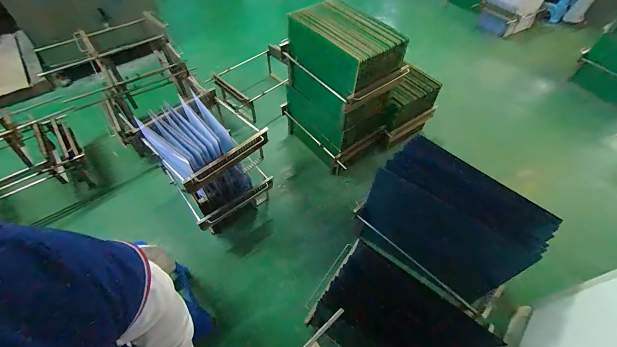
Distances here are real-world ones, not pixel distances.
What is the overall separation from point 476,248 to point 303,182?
1038mm

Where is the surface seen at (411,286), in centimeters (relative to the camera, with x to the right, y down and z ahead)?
(52.6, 58.0, 150.2)

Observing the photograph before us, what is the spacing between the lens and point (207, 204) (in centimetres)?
142.3

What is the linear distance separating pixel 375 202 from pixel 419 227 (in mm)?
253

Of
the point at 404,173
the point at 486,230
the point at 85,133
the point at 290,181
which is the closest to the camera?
the point at 486,230

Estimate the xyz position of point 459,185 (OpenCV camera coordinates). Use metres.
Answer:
(0.721, 0.058, 1.394)

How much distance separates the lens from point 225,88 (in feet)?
7.166

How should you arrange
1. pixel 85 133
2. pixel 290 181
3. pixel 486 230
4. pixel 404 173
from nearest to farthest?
pixel 486 230, pixel 404 173, pixel 290 181, pixel 85 133

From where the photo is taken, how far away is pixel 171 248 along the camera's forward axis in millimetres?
1633

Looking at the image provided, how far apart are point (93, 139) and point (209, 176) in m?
1.521

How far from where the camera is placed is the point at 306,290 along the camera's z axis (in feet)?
4.748

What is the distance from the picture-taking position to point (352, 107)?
1439mm

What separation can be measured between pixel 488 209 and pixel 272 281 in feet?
3.556

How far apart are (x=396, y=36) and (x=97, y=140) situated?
2110 millimetres

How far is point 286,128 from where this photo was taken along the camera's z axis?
2.123 meters

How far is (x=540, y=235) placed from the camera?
115.9cm

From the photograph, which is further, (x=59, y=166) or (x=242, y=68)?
(x=242, y=68)

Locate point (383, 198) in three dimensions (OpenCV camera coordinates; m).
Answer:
(0.406, 0.137, 1.579)

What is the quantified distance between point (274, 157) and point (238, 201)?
0.572 metres

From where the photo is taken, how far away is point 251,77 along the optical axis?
8.436 ft

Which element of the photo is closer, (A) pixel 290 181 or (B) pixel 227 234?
(B) pixel 227 234

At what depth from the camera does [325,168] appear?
192.9cm
